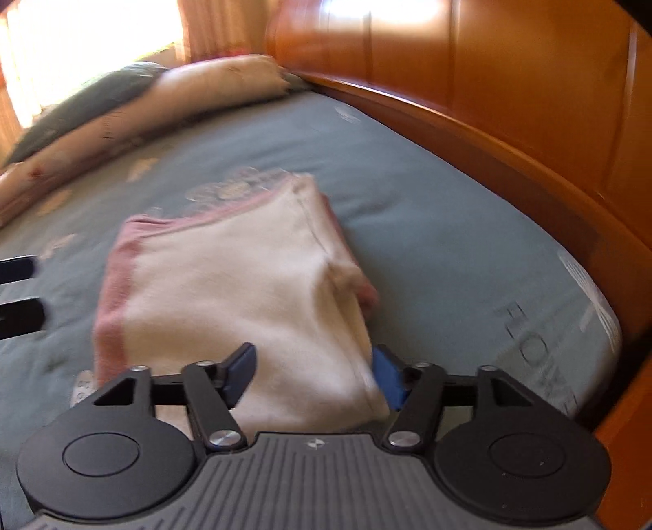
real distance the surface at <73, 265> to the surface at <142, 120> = 611 mm.
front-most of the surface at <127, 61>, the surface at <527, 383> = The surface at <527, 383>.
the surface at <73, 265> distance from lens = 363 mm.
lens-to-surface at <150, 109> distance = 720 mm.
